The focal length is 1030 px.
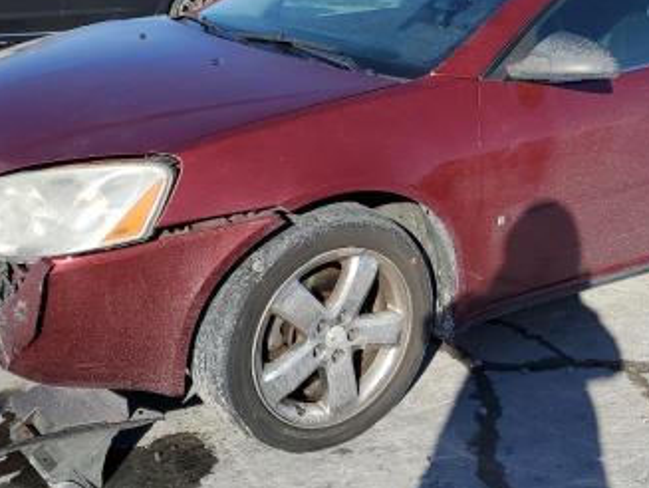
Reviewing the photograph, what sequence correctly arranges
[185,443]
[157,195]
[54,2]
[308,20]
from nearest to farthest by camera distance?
[157,195] < [185,443] < [308,20] < [54,2]

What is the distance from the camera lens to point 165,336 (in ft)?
9.06

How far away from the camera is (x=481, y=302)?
3.30 meters

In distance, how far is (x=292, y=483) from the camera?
115 inches

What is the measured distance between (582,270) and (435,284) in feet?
2.00

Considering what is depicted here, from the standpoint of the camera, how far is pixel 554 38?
10.4 feet

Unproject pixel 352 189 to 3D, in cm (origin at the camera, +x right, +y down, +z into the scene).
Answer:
(8, -15, 288)

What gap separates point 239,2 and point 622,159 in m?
1.69

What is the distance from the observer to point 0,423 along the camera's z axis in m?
3.21

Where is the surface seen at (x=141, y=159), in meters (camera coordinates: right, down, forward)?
(-0.46, -0.22, 2.67)

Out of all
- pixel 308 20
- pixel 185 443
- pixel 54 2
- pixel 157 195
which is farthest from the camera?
pixel 54 2

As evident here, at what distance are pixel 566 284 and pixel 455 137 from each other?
0.76 m

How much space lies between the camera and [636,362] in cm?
364

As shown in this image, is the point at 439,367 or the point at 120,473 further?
the point at 439,367

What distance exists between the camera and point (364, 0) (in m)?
3.77

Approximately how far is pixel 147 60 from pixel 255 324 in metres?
1.06

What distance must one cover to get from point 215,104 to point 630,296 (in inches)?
83.7

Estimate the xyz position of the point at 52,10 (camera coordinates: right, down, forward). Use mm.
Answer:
(-2557, -2205, 9842)

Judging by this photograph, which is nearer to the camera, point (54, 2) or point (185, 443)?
point (185, 443)

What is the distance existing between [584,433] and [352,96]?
4.12ft

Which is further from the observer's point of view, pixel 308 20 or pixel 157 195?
pixel 308 20

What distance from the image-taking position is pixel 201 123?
281 centimetres

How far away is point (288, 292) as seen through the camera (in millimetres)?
2875
